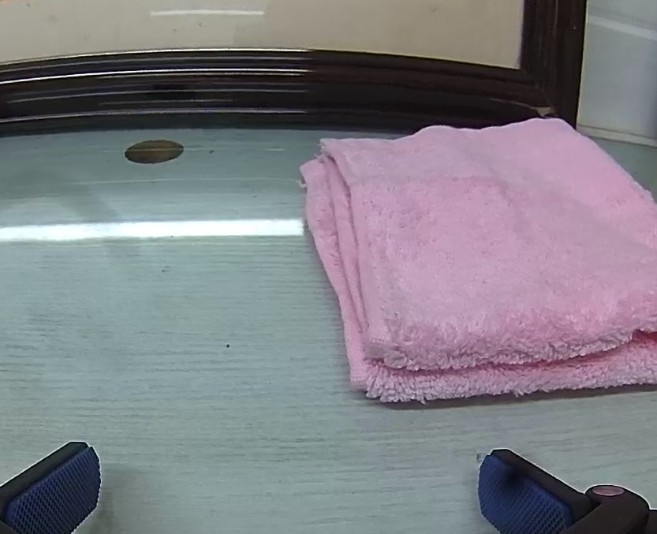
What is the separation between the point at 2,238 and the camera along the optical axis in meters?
0.247

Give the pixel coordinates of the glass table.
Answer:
[42,349]

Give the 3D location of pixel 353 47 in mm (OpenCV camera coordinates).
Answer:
(17, -138, 353)

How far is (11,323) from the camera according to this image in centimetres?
19.9

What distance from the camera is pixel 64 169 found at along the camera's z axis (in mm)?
308

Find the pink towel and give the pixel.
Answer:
(508, 255)

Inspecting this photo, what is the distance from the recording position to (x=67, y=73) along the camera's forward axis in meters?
0.332

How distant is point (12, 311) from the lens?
205 millimetres

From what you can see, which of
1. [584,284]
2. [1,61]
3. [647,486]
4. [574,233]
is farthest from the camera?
[1,61]

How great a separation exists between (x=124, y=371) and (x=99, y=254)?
7.6 cm

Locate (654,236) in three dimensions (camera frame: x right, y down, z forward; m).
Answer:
(0.138, -0.015, 0.222)

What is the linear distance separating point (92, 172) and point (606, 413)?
0.911 feet

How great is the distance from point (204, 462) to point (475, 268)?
11.1cm

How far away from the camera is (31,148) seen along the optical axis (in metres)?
0.332

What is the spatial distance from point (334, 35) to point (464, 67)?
3.37 inches

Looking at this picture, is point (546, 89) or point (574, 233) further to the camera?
point (546, 89)

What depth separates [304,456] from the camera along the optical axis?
16.4 centimetres

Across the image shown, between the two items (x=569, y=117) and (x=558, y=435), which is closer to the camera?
(x=558, y=435)

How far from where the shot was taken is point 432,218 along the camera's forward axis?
223 millimetres
